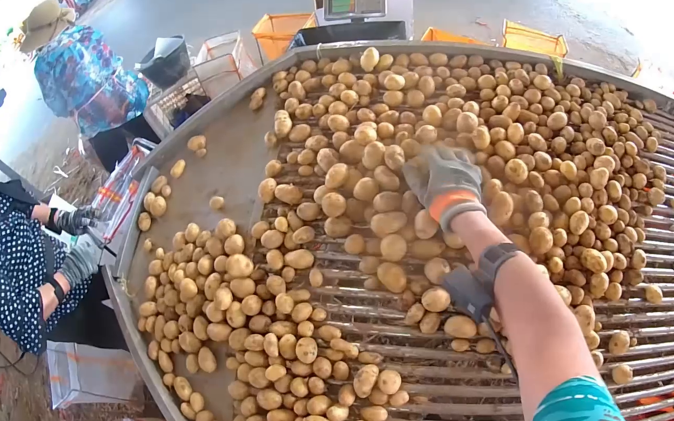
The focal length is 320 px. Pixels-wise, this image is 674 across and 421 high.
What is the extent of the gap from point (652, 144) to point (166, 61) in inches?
76.92

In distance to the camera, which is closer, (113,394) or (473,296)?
(473,296)

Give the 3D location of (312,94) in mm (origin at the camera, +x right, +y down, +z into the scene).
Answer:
(-67, -291, 762)

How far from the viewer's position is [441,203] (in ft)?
1.520

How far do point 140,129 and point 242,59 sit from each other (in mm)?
641

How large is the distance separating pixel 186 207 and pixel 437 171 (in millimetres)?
588

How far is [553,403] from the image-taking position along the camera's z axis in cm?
16.5

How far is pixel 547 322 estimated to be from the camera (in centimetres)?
22.9

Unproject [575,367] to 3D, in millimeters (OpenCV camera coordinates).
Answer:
(189, 121, 179)

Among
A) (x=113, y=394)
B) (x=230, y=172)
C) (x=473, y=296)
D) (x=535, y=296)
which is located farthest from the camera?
(x=113, y=394)

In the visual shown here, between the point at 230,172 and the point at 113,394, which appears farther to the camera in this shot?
the point at 113,394

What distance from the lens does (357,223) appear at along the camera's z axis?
0.564 m

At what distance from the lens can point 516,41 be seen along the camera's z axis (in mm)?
1268

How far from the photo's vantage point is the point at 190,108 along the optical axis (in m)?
1.673

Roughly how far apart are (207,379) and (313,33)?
3.856 feet

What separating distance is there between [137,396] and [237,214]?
115.8cm

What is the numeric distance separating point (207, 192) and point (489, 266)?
0.631m

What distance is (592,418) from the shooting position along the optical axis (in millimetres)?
128

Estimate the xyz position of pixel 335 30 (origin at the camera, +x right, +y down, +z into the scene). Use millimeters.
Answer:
(-26, -703, 1104)

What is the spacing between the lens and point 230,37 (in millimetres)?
1349

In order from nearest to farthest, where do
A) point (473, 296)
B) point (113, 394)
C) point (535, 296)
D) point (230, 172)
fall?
point (535, 296), point (473, 296), point (230, 172), point (113, 394)

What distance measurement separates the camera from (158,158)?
2.528 feet

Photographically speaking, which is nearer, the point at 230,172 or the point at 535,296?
the point at 535,296
